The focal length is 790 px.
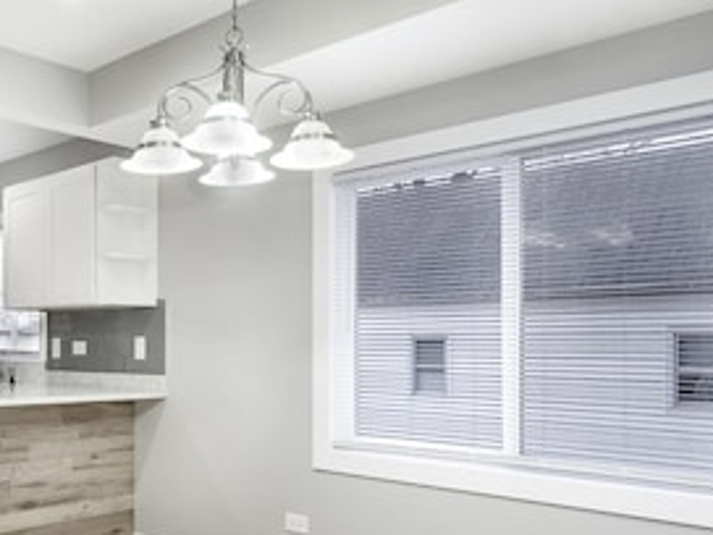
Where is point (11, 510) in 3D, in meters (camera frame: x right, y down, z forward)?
(-1.76, 1.25, 3.68)

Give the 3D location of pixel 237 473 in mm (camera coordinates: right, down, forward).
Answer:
(-625, 1087, 4048)

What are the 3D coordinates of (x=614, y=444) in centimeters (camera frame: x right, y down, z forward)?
(93, 68, 321)

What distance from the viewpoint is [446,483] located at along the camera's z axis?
3408mm

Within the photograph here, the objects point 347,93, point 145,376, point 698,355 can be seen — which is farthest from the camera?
point 145,376

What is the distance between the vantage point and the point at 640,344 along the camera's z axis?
10.5 feet

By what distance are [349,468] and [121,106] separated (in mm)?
2083

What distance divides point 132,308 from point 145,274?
27 centimetres

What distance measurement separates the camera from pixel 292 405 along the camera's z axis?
153 inches

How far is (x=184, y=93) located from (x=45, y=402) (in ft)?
5.51

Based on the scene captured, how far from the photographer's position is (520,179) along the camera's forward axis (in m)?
3.50

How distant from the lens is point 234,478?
13.3 feet

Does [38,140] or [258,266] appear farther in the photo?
[38,140]

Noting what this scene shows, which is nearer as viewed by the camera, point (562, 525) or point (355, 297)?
point (562, 525)

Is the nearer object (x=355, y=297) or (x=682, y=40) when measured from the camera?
(x=682, y=40)

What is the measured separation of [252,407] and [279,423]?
18 cm

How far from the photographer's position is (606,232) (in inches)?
130

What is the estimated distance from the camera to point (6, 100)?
360cm

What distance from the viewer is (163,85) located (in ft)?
12.1

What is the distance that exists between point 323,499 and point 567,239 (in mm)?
1567

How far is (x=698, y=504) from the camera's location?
292 centimetres

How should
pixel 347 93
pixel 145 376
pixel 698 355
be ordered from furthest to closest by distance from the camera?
pixel 145 376 → pixel 347 93 → pixel 698 355

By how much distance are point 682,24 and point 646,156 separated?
0.44 m
